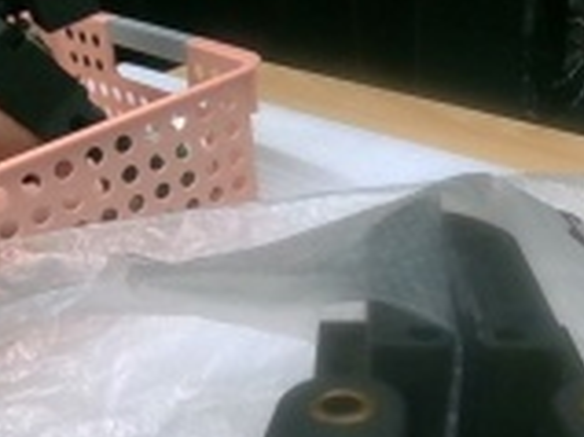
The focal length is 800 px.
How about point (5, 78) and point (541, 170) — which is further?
point (541, 170)

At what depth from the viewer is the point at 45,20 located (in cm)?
37.9

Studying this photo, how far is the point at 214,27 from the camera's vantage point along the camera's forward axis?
154.8cm

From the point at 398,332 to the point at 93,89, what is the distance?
48.1 centimetres

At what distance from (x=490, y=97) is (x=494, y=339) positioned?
1611mm

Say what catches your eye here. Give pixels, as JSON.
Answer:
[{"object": "clear plastic bag", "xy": [145, 350]}]

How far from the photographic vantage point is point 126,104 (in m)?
0.516

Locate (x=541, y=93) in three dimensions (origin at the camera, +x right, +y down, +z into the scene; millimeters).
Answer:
(567, -282, 1773)

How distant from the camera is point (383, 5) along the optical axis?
1410 millimetres

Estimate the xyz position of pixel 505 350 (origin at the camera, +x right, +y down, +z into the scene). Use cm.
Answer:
(2.1, 1.3, 7.6)

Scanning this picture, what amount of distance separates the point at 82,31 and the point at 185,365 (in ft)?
0.931

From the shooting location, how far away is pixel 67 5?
0.380 meters

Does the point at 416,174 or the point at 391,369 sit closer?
the point at 391,369

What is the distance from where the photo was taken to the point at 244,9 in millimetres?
1508

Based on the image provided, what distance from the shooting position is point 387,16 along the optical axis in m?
1.418

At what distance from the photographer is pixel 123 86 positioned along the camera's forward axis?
1.676 ft
